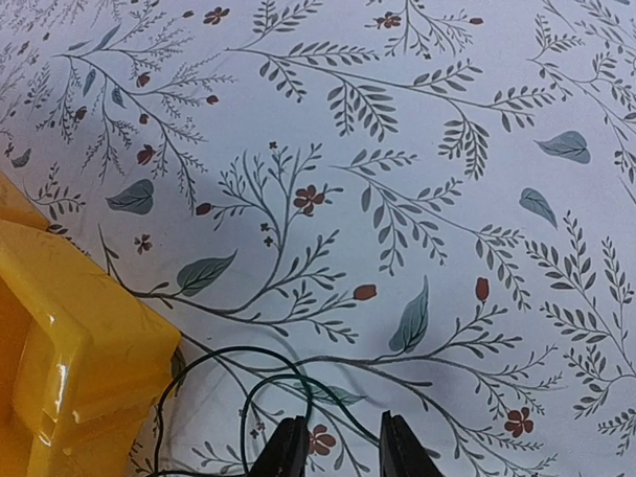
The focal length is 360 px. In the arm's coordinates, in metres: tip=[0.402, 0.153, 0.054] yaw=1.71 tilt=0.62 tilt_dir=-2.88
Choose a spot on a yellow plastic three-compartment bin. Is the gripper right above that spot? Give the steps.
Yellow plastic three-compartment bin: at (87, 353)
Where the gripper would land: (350, 392)
Gap right in the picture: about -0.068 m
Gap up in the picture: about 0.022 m
Picture right, in the arm's axes = (cos(yaw), sin(yaw)) = (cos(1.71), sin(1.71)) = (-0.139, 0.990)
Picture up, in the arm's axes = (-sin(yaw), cos(yaw)) = (-0.990, -0.139)
Move = gap right * picture right + gap up * picture up = -0.068 * (-0.139, 0.990) + 0.022 * (-0.990, -0.139) = (-0.012, -0.070) m
Goal = tip + move = (0.402, 0.153) + (-0.012, -0.070) = (0.390, 0.083) m
Distance to move = sqrt((-0.012)^2 + (-0.070)^2) = 0.071 m
Lined up (within 0.02 m)? 0.071 >= 0.02, so no
